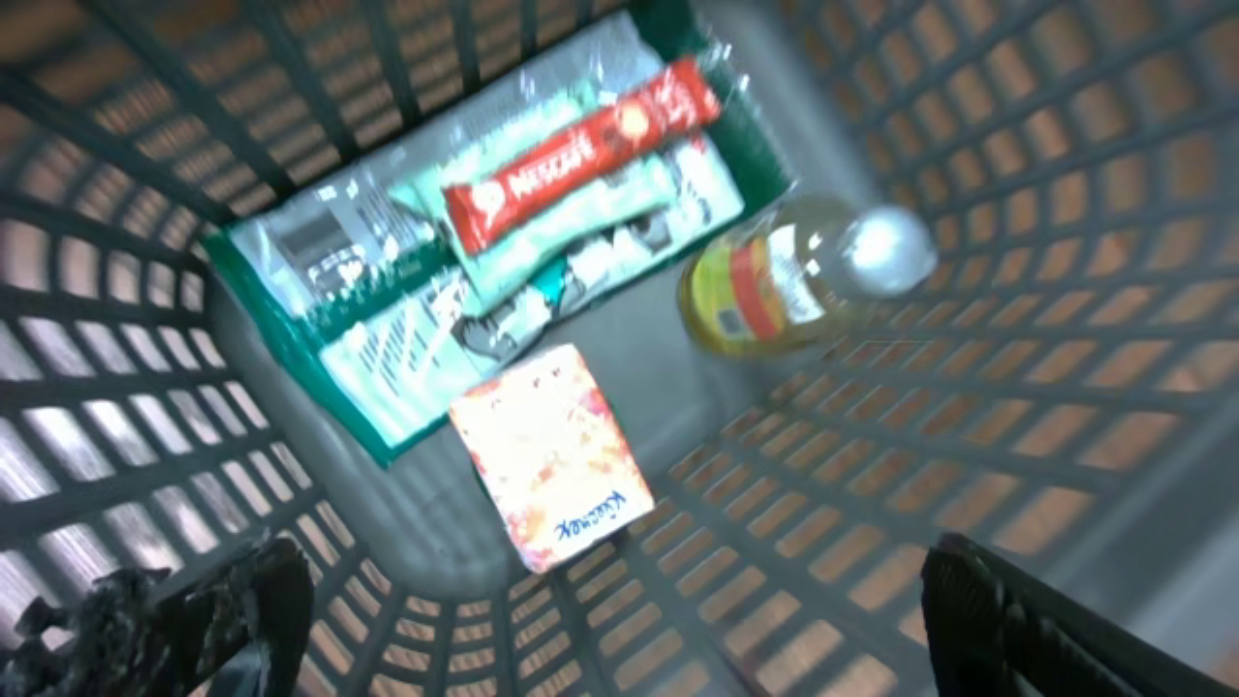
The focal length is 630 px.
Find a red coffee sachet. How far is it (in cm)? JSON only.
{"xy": [668, 107], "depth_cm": 31.7}
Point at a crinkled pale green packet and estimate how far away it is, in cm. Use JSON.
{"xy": [630, 192], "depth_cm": 32.0}
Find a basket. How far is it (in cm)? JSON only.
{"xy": [1017, 419], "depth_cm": 20.9}
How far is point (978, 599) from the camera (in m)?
0.08
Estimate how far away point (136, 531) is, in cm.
18.2
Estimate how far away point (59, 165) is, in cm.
20.0
